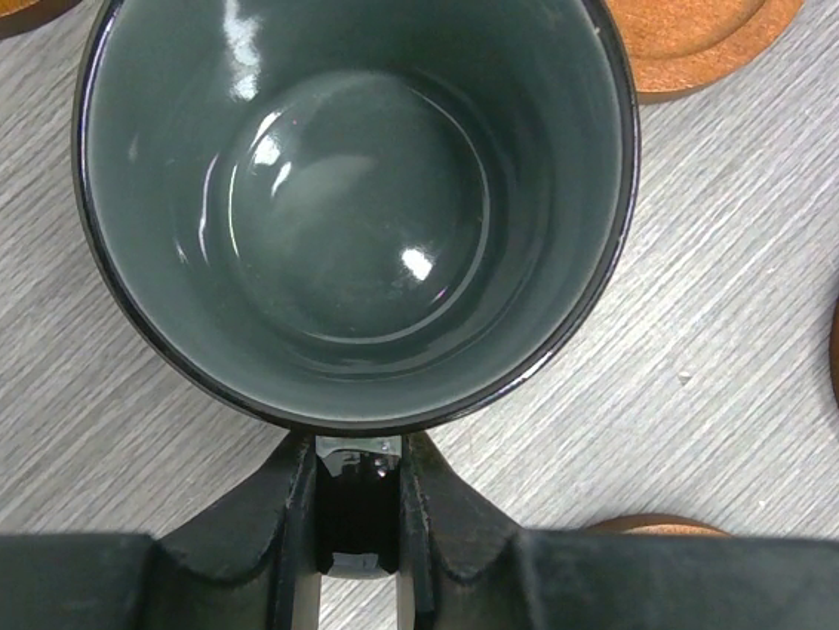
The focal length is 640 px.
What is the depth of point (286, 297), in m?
0.142
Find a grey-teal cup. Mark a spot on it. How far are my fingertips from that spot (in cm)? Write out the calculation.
Where the fingertips would meet: at (356, 437), depth ≈ 14.9 cm
Grey-teal cup: at (356, 159), depth ≈ 14.0 cm
Forward = object depth − fingertip depth = 14.0 − 14.9 = -0.9 cm
Right of the fingertips ≈ 0.0 cm
Down from the fingertips ≈ -6.2 cm
Total distance = √(forward² + right² + down²) = √((-0.9)² + 0.0² + (-6.2)²) = 6.3 cm
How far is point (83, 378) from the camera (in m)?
0.193
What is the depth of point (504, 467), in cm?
20.6
